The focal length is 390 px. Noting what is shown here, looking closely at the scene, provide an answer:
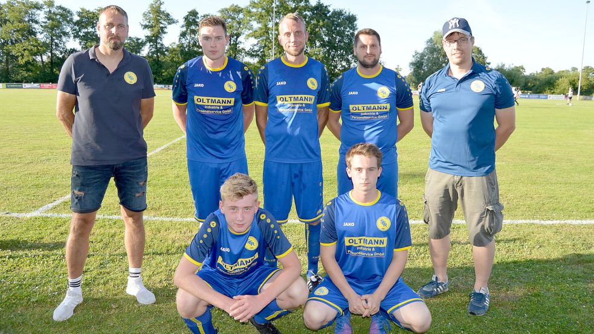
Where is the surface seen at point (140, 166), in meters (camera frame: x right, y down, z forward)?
(-1.39, -0.01, 3.50)

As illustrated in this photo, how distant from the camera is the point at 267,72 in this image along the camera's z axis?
3.85 meters

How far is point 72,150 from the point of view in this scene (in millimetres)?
3336

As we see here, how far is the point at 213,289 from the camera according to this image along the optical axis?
9.31 feet

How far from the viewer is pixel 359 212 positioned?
3037mm

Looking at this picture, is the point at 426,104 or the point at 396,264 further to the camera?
the point at 426,104

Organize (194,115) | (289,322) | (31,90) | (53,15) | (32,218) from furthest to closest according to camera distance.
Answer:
(53,15), (31,90), (32,218), (194,115), (289,322)

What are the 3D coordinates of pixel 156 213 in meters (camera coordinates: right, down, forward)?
(-2.02, 0.67, 5.66)

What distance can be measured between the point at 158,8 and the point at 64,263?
7770 cm

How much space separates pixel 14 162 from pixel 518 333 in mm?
9777

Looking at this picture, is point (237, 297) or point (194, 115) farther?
point (194, 115)

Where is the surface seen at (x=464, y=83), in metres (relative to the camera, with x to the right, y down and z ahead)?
(1.40, -0.70, 3.30)

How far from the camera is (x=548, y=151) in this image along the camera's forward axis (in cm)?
1122

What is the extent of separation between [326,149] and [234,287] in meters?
8.22

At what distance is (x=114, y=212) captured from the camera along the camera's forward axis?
567 cm

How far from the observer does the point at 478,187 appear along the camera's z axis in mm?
3326

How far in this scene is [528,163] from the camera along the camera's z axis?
9.49 m

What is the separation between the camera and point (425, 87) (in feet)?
11.9

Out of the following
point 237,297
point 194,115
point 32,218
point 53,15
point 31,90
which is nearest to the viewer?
point 237,297

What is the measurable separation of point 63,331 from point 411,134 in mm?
13296

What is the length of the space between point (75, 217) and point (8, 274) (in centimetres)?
117

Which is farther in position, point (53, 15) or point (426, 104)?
point (53, 15)

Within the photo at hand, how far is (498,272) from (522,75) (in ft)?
250
